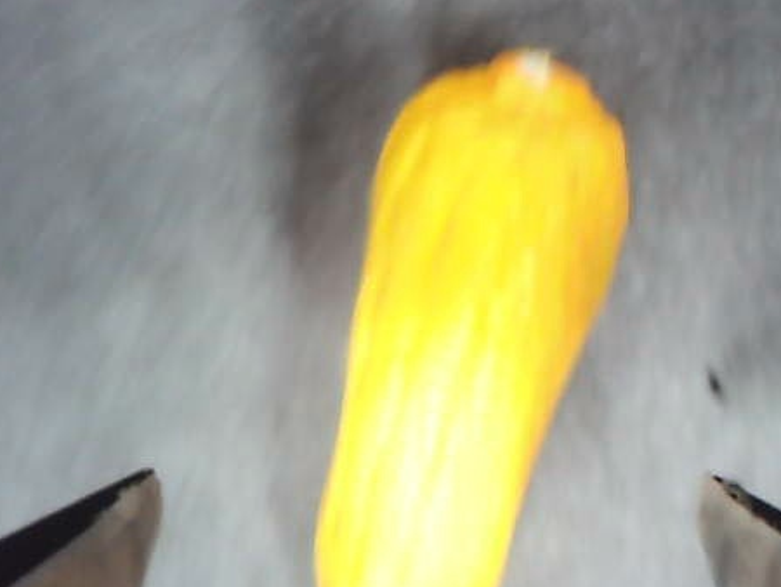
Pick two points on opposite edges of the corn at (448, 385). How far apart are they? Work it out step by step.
Physical size ~ 3.8 cm
Edges: (347, 369), (558, 404)
Apparent size = sqrt((558 - 347)**2 + (404 - 369)**2) = 214 px
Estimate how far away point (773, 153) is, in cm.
14.3
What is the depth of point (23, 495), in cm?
21.3
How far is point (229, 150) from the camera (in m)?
0.17
